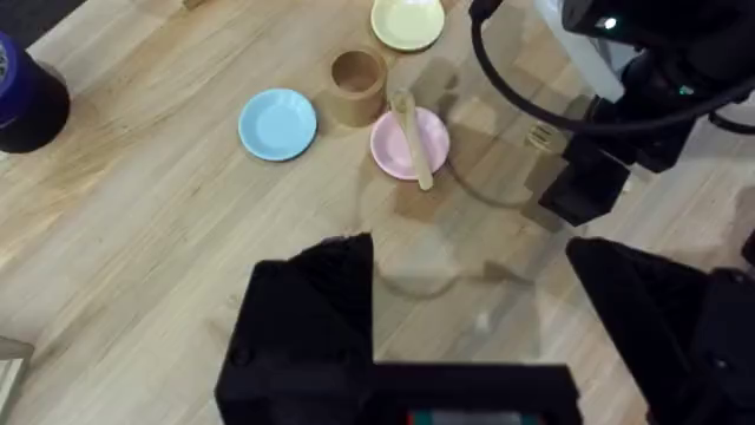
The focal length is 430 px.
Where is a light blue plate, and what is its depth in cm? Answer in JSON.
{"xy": [278, 117], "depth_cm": 44.5}
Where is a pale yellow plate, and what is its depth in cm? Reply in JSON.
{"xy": [407, 19], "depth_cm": 47.3}
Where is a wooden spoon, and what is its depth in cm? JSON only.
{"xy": [402, 99], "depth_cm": 43.6}
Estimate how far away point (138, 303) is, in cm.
40.6
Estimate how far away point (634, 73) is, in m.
0.289
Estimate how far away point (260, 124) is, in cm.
44.4
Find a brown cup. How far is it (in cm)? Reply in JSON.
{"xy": [358, 72], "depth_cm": 42.8}
